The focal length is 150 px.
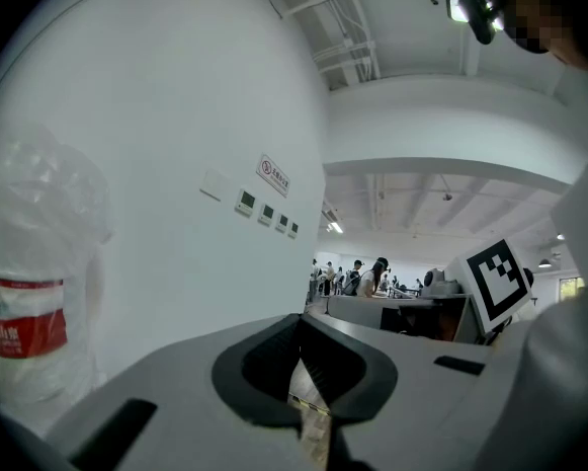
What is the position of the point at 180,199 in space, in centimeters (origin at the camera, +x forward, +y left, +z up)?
(38.9, 33.6, 11.0)

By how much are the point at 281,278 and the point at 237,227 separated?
0.432 m

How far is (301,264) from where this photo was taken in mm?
1066

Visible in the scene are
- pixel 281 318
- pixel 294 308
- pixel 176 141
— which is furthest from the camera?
pixel 294 308

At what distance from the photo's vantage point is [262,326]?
0.278ft

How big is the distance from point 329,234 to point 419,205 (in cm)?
297.7

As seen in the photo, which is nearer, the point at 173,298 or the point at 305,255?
the point at 173,298

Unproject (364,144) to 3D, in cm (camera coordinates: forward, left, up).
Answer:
(117.1, -62.5, 81.5)

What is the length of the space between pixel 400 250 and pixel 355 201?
2.497 metres

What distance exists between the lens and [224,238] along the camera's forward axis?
534mm

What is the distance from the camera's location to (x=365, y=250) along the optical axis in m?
5.001

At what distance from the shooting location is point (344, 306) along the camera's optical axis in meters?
0.130

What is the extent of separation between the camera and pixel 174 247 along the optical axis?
1.254ft

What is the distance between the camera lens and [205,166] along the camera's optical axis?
1.458 ft

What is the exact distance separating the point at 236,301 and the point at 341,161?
4.308 feet

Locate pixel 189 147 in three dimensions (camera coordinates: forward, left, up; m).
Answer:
(0.385, 0.323, 0.276)

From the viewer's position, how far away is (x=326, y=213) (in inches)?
171.85

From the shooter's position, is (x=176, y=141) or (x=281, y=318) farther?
(x=176, y=141)

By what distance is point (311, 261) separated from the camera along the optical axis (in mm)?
1214

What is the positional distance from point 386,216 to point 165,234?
515.9cm

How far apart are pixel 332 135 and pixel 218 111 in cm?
128.8

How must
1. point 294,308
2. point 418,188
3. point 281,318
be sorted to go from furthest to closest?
1. point 418,188
2. point 294,308
3. point 281,318

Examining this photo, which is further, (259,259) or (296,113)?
(296,113)
